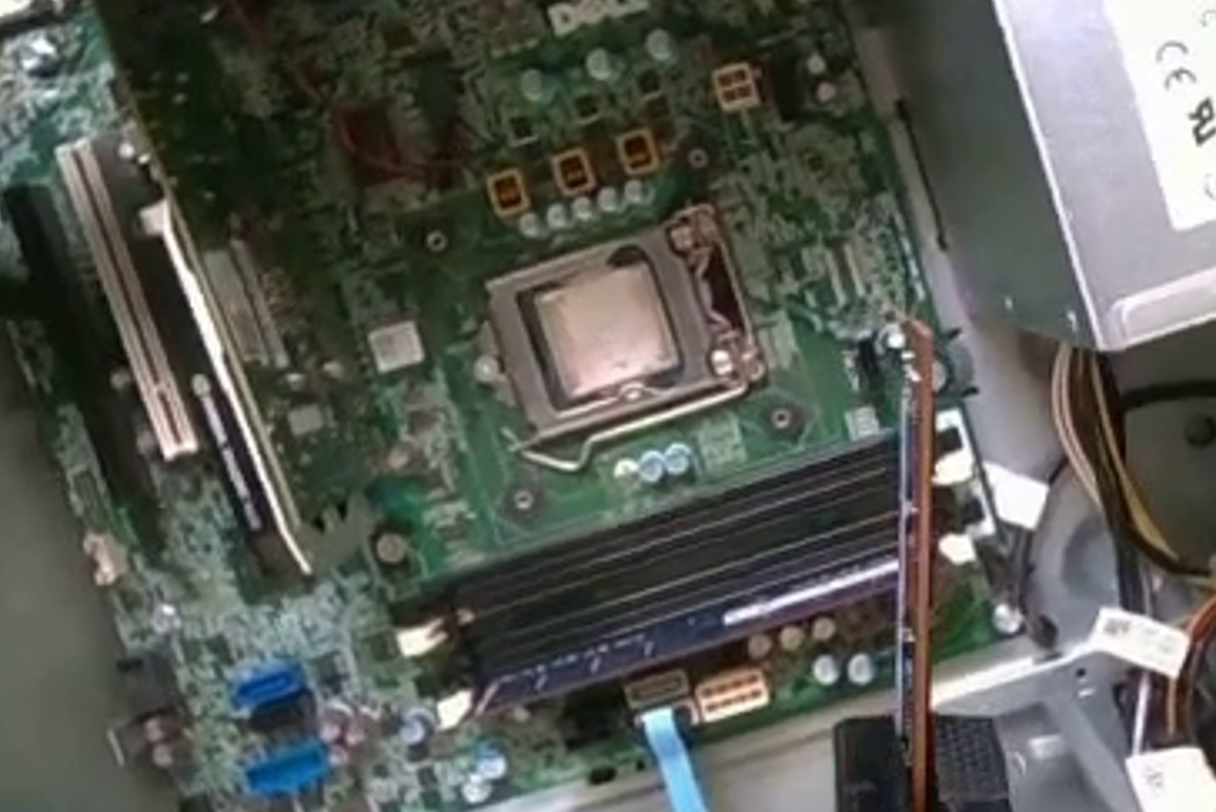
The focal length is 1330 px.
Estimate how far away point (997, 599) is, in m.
0.375
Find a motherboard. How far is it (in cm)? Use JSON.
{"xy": [452, 312], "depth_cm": 36.4}
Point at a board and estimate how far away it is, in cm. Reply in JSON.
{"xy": [332, 148], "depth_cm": 35.9}
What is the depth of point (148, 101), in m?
0.292
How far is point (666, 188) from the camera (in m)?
0.362
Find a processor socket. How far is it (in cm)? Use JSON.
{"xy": [629, 329], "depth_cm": 36.0}
